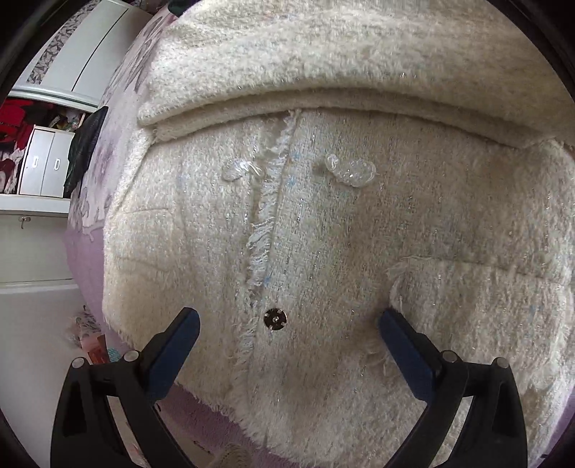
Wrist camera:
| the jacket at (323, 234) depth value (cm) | 13 |
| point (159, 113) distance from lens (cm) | 17 |
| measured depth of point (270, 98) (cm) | 14 |
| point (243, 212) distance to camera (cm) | 15 |
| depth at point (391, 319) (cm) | 9 |
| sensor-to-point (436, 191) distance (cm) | 10 |
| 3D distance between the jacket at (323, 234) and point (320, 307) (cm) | 4 |
